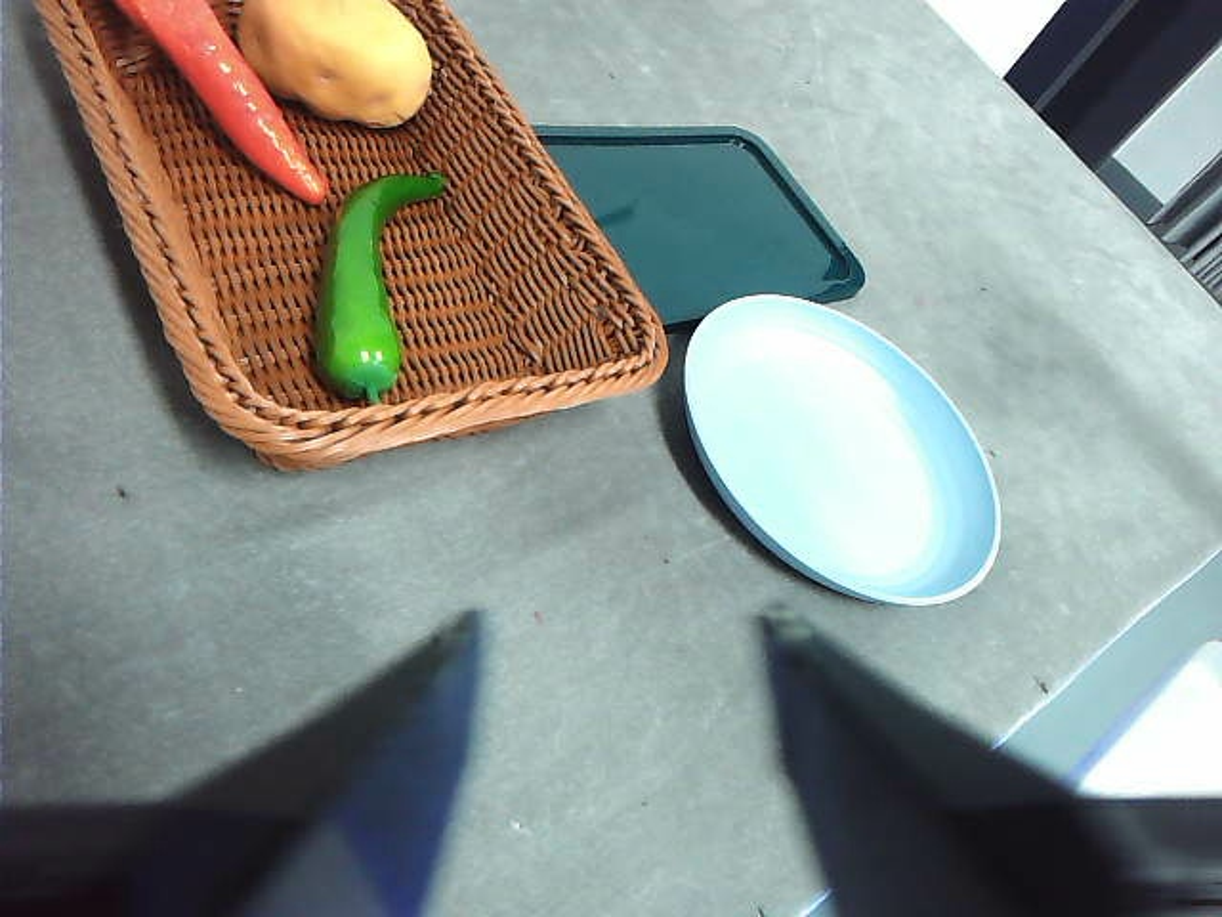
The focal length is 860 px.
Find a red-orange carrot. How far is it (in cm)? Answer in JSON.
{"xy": [230, 86], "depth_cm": 37.7}
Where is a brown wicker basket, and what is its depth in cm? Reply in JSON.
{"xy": [174, 289], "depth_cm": 29.1}
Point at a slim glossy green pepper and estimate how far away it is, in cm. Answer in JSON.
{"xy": [358, 291], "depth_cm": 34.9}
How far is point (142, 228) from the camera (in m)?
0.301
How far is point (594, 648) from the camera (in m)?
0.355
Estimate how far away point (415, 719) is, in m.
0.098
